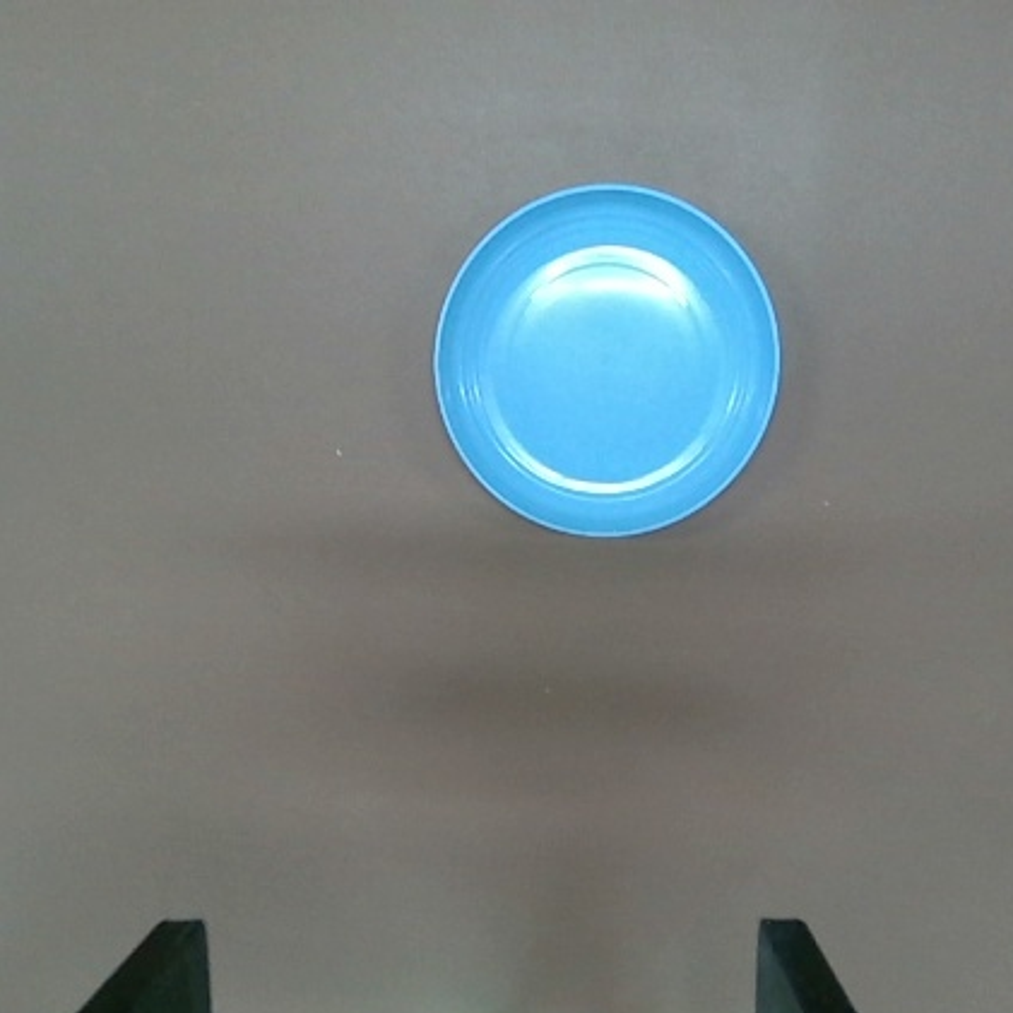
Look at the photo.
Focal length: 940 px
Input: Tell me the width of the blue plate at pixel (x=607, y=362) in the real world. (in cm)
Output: The blue plate at pixel (x=607, y=362): about 19.8 cm.
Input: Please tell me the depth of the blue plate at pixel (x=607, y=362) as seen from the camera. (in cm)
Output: Roughly 55.1 cm from the viewpoint.
